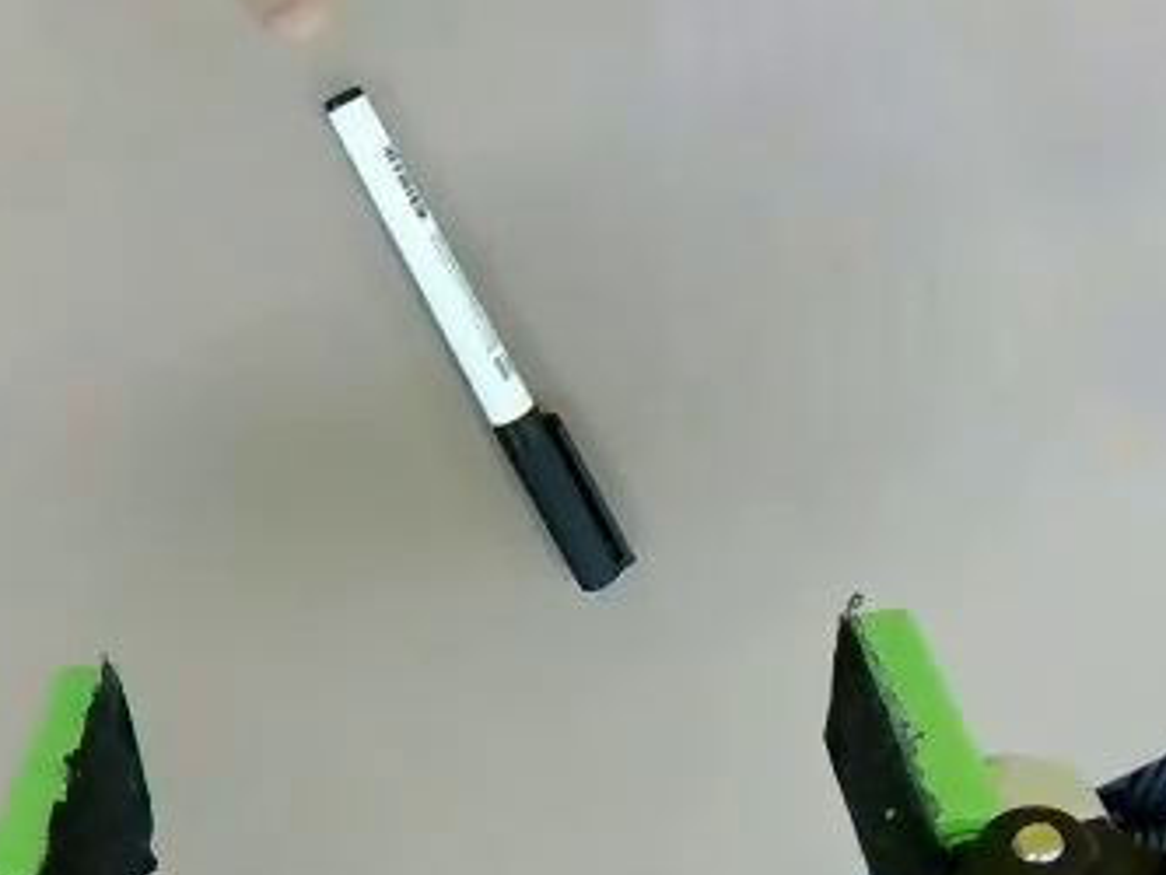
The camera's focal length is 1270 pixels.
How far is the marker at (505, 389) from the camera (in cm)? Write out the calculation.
Actual span: about 13.6 cm
Opposite edges: (343, 96), (612, 580)
Span in pixels = sqrt((612 - 343)^2 + (580 - 96)^2) = 554 px
Distance = focal length * actual span / span in pixels = 1270 * 13.6 / 554 = 31.2 cm
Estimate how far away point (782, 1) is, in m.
0.29
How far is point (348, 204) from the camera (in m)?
0.30
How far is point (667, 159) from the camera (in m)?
0.30
